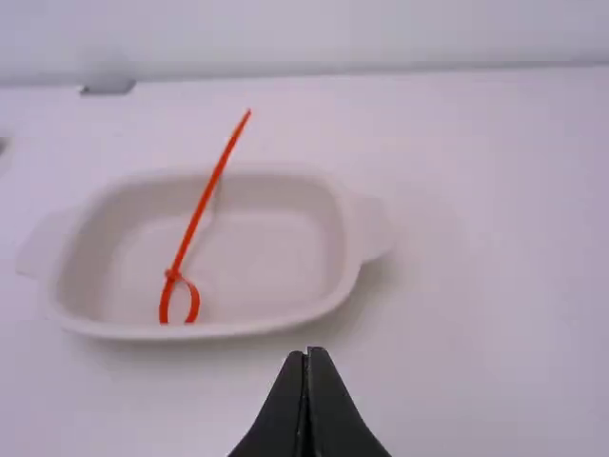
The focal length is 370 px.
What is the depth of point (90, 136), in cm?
40.5
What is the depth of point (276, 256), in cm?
28.1
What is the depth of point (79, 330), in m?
0.201
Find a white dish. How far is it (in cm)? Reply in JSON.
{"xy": [284, 240], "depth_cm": 29.2}
